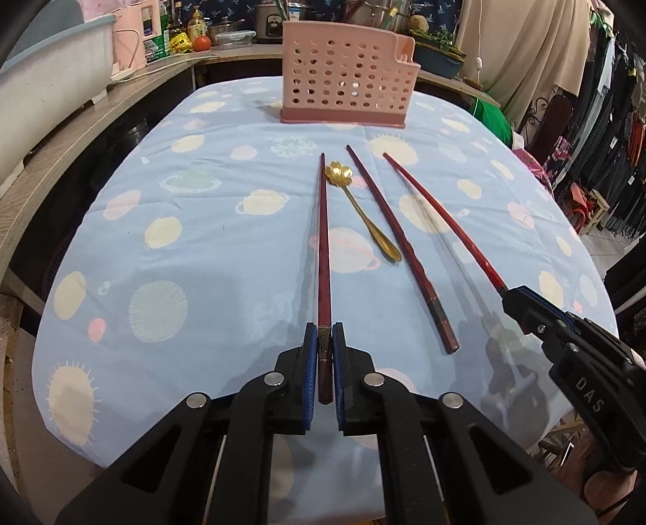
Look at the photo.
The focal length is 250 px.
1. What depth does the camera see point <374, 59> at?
About 0.239 meters
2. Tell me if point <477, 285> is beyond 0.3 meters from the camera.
Nope
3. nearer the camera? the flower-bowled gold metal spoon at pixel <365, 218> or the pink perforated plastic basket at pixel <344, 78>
The flower-bowled gold metal spoon
